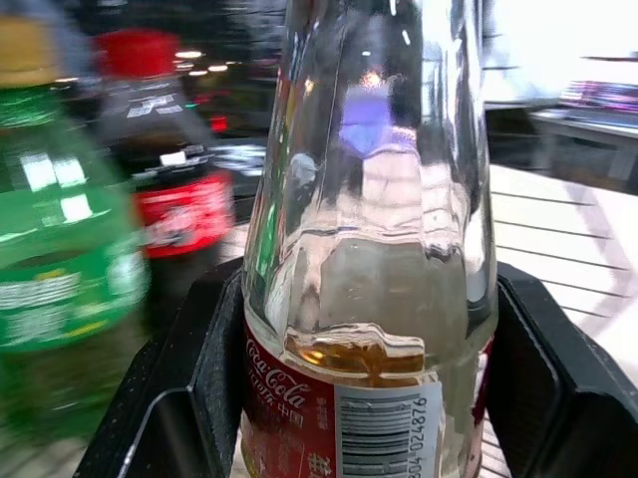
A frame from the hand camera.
**Question:** closer to camera: the red-and-white label at x=289, y=417 or point x=60, y=425?
**Answer:** red-and-white label at x=289, y=417

**Question:** closer to camera: point x=2, y=127 or point x=197, y=185?
**Answer:** point x=2, y=127

**Question:** closer to camera: point x=13, y=273 or point x=112, y=317?
**Answer:** point x=13, y=273

**Question:** closer to camera: point x=61, y=175 or point x=251, y=369?
**Answer:** point x=251, y=369

**Question:** Can you estimate how far the red-and-white label at x=289, y=417 is from point x=2, y=127 (cm)? Digits only.
**Answer:** 12.2

